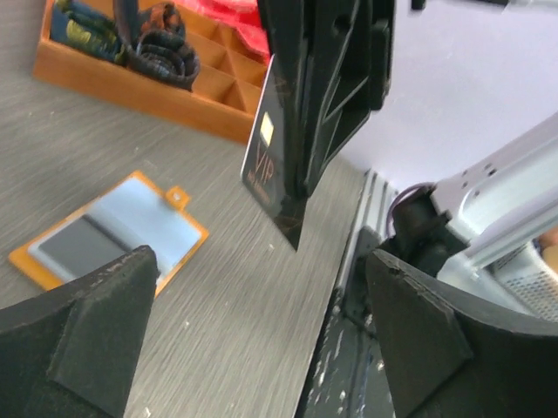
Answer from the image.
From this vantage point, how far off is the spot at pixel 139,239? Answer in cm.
~34.1cm

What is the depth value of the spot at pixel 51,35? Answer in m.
~0.386m

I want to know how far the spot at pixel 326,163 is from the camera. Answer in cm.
~20.3cm

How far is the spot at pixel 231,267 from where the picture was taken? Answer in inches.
~15.7in

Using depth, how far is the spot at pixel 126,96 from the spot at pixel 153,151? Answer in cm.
~7.6cm

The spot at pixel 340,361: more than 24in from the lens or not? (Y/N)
N

